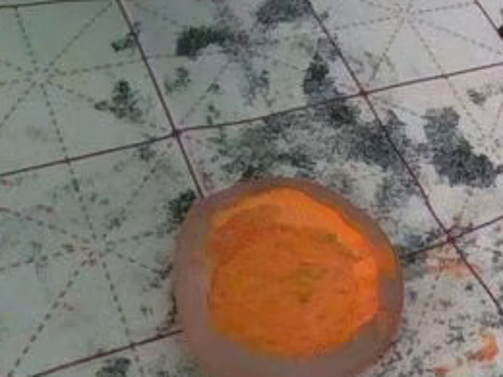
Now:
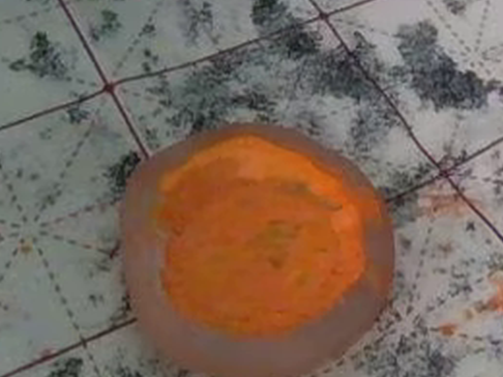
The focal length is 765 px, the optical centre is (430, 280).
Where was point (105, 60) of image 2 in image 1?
[175, 110]
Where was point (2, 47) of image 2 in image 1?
[90, 89]
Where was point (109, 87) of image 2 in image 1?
[176, 133]
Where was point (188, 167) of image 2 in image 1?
[237, 209]
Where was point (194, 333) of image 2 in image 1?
[229, 348]
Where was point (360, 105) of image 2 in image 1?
[387, 173]
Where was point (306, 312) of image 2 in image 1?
[324, 342]
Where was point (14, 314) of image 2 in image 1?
[77, 315]
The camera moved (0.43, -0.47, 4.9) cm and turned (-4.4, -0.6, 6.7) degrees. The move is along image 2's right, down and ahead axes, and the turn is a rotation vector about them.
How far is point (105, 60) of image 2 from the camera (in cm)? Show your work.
Match in image 1: (175, 110)
Lens distortion: small
Without the rotation = (175, 110) rotated by (4.4, 0.6, -6.7) degrees = (157, 79)
Disparity in x = 157 − 105 = 52 px
Pixels from centre = 157 − 430 = -273 px
Depth = (focal length × move right − pixels from centre × move ahead) / disparity = (765 × 0.43 − (-273) × 4.9) / 52 = (328.95 − (-1337.7)) / 52 = 1666.65 / 52 = 32.1 cm
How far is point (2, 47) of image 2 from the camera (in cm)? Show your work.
Match in image 1: (90, 89)
Lens distortion: small
Without the rotation = (90, 89) rotated by (4.4, 0.6, -6.7) degrees = (69, 68)
Disparity in x = 69 − 2 = 67 px
Pixels from centre = 69 − 430 = -361 px
Depth = (focal length × move right − pixels from centre × move ahead) / disparity = (765 × 0.43 − (-361) × 4.9) / 67 = (328.95 − (-1768.9)) / 67 = 2097.85 / 67 = 31.3 cm
